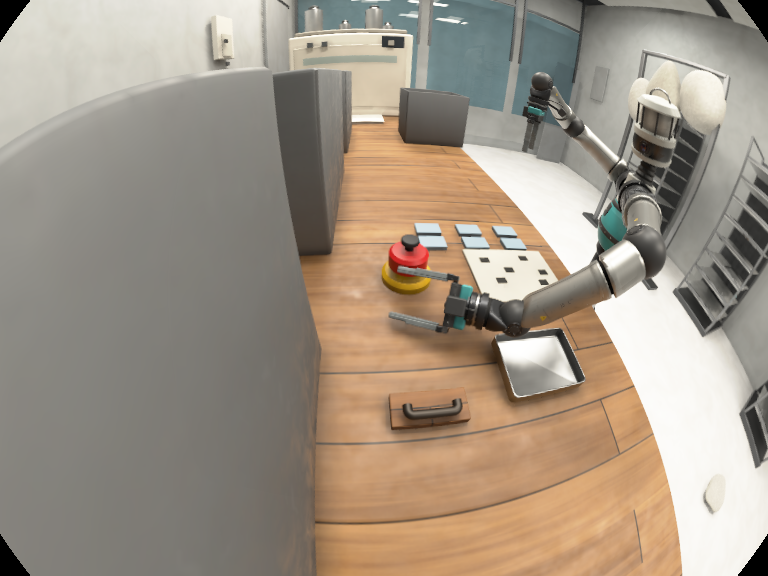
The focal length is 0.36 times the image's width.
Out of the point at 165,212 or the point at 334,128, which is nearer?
the point at 165,212

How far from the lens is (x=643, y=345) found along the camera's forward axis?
157.5 centimetres

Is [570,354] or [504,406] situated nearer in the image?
[504,406]

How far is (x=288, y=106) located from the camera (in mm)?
436

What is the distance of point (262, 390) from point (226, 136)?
19.0cm

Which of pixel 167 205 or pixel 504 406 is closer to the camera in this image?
pixel 167 205

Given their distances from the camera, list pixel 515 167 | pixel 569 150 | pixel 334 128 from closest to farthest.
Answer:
1. pixel 334 128
2. pixel 515 167
3. pixel 569 150

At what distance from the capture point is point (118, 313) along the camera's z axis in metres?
0.063

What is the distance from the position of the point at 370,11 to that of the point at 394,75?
87.1 cm

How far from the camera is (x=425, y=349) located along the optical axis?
51.5 centimetres

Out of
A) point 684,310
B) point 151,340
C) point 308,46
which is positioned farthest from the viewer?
point 684,310

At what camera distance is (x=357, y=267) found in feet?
2.228

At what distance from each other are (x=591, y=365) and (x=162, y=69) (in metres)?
2.437

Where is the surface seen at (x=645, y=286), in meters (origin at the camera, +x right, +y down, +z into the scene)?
(2.967, -0.017, 2.114)

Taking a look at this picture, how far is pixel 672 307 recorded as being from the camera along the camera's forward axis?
189.3 centimetres

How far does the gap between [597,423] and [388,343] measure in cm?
46.5

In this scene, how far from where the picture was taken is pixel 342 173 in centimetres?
103.8

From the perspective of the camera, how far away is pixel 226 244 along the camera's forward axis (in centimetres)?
15.1

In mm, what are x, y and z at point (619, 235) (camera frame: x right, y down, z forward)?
(684, -153, 582)

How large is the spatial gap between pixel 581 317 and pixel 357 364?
56.5 cm

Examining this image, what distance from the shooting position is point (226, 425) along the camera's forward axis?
0.132 metres

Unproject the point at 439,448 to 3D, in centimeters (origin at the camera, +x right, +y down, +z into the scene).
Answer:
(8.8, 25.4, 37.8)

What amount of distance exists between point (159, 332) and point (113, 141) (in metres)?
0.077
